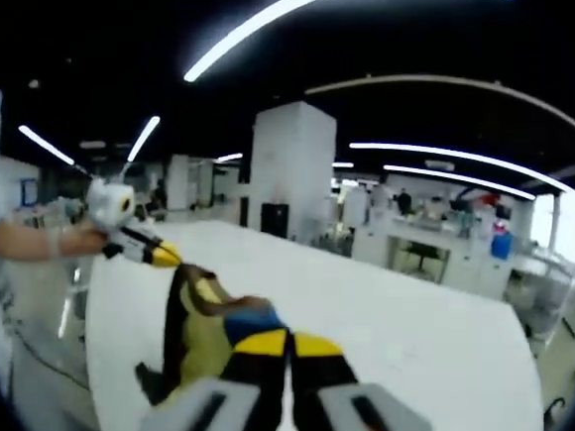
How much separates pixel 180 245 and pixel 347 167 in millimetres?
6049

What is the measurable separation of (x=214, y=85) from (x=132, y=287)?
327.7cm

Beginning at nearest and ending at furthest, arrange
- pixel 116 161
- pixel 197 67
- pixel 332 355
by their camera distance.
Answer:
pixel 332 355, pixel 197 67, pixel 116 161

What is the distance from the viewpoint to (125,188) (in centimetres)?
26.4

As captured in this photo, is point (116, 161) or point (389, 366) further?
point (116, 161)

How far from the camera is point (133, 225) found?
0.291 metres

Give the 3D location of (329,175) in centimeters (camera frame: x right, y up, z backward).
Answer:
(72.5, 69.1, -351.3)

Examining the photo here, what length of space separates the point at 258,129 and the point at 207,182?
10.664ft

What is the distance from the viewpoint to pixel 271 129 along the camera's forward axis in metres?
3.202

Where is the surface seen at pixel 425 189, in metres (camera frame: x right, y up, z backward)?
(4.137, 0.862, -5.243)

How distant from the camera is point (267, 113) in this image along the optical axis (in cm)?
323.6

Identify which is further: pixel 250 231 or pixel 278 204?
pixel 278 204

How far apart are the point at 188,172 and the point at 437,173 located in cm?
727.1

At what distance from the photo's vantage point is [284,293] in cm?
66.4

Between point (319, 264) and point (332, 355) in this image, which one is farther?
point (319, 264)

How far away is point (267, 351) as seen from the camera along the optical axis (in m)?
0.082

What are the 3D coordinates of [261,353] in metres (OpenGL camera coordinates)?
(-0.012, -0.062, -0.079)

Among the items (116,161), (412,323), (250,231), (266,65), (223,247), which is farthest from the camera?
(116,161)

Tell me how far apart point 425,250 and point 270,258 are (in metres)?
2.768

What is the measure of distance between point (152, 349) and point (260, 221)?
300.3cm

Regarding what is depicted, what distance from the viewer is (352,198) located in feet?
8.154

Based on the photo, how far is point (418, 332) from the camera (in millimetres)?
438

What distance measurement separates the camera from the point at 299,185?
3.027 metres
